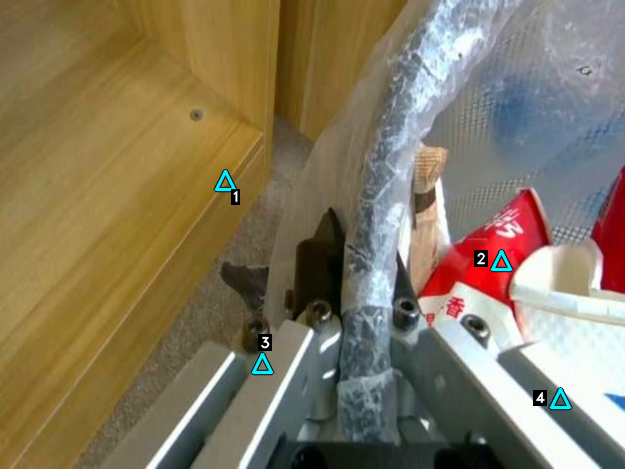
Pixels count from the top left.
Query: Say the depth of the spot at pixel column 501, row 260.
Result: The camera is 7.0 inches from the spot at pixel column 501, row 260.
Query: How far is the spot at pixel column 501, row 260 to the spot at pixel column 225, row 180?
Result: I get 10.0 inches.
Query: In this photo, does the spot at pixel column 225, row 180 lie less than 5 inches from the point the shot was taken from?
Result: no
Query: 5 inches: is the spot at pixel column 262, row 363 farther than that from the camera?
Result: no
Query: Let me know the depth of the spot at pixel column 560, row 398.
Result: 2.8 inches or so.
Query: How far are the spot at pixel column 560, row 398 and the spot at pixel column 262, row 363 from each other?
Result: Around 2.8 inches, point to point.
